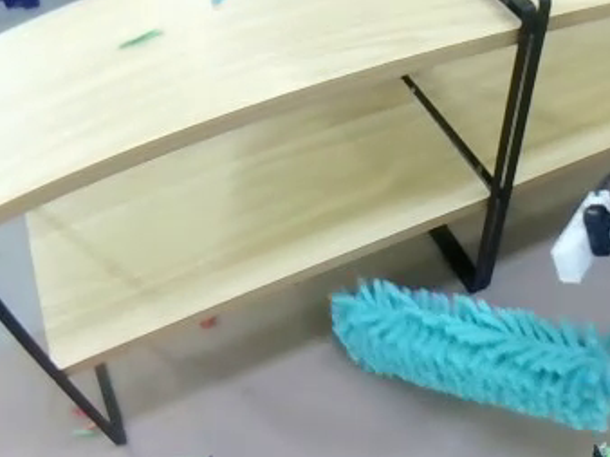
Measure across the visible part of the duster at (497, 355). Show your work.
Actual size ≈ 8.3 cm
Edges: (486, 404), (509, 309)
Size in pixels = √((509 - 486)² + (404 - 309)²) = 98 px
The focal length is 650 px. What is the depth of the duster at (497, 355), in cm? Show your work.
Distance from the camera = focal length × actual size / size in pixels = 650 × 8.3 / 98 = 55.1 cm
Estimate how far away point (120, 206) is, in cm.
57.0
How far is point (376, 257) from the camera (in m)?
0.731
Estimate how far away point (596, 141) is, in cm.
60.8
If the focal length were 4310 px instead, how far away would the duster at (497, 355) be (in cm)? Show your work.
Distance from the camera = focal length × actual size / size in pixels = 4310 × 8.3 / 98 = 365.0 cm
